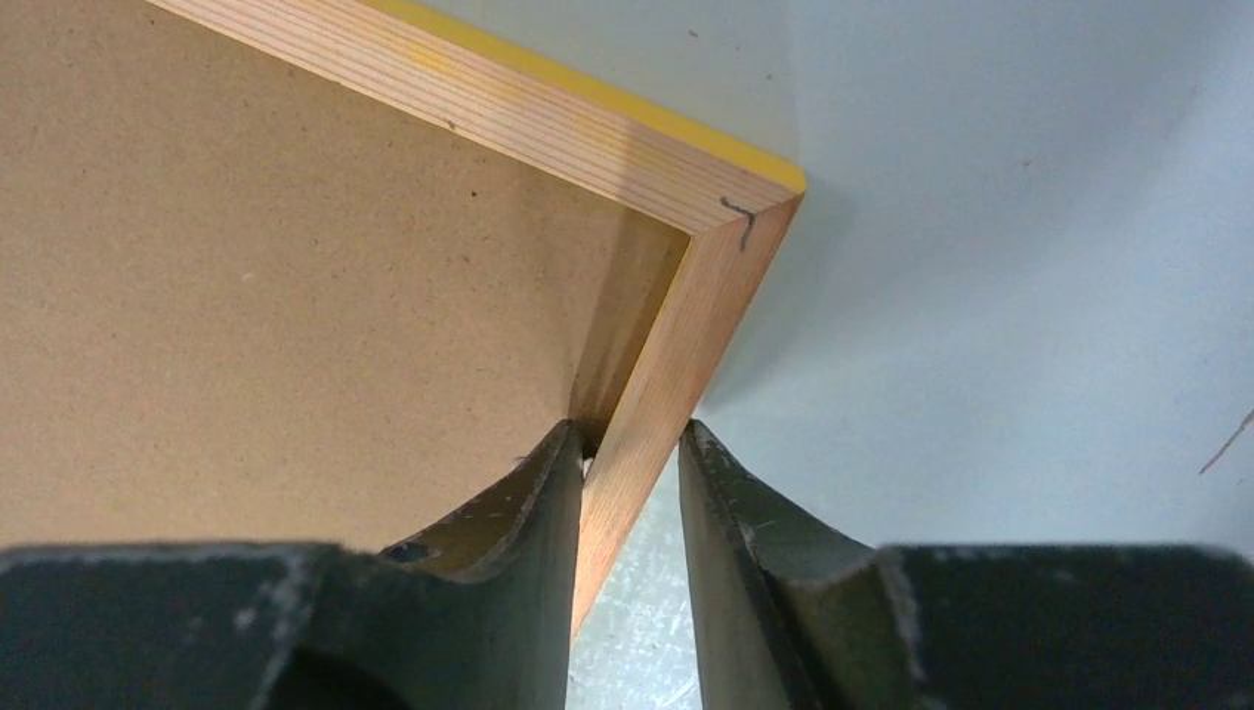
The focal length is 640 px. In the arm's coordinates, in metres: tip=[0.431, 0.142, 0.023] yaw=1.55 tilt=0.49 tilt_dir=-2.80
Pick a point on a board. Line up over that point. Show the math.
Board: at (268, 296)
Where the gripper would land: (630, 430)
Error right in the image: about -0.090 m
Error up in the image: about 0.027 m
Image right, in the arm's axes = (cos(yaw), sin(yaw)) = (cos(1.55), sin(1.55)) = (0.021, 1.000)
Image up, in the arm's axes = (-sin(yaw), cos(yaw)) = (-1.000, 0.021)
Move = error right * image right + error up * image up = -0.090 * (0.021, 1.000) + 0.027 * (-1.000, 0.021) = (-0.029, -0.089) m
New position = tip + move = (0.431, 0.142) + (-0.029, -0.089) = (0.402, 0.053) m
Length of the move = sqrt((-0.029)^2 + (-0.089)^2) = 0.094 m
Lined up already (within 0.02 m)? 0.094 >= 0.02, so no
